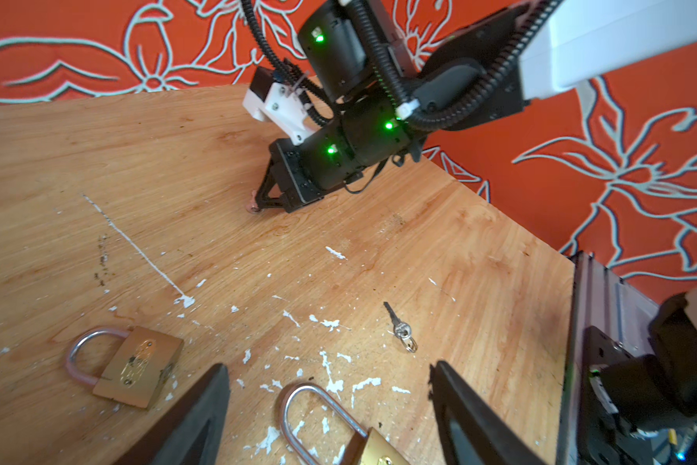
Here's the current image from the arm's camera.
**A robot must accept the correct claim about distance to the camera. Which does it accept: the padlock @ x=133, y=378 is nearer or the small silver key @ x=401, y=329 is nearer?
A: the padlock is nearer
B: the small silver key is nearer**
A

**If the padlock slid straight away from the gripper, which way would it move across this image, left or right?
A: left
B: right**
A

**Two claims: the small silver key @ x=401, y=329 is to the left of the padlock, or the small silver key @ x=401, y=329 is to the right of the padlock, from the camera's view. Which direction appears in the true claim: right or left?
A: left
B: right**
B

**After exchanging the positions of the padlock and the small silver key @ x=401, y=329, would the camera see the small silver key @ x=401, y=329 as the nearer of the two?
A: yes
B: no**
A

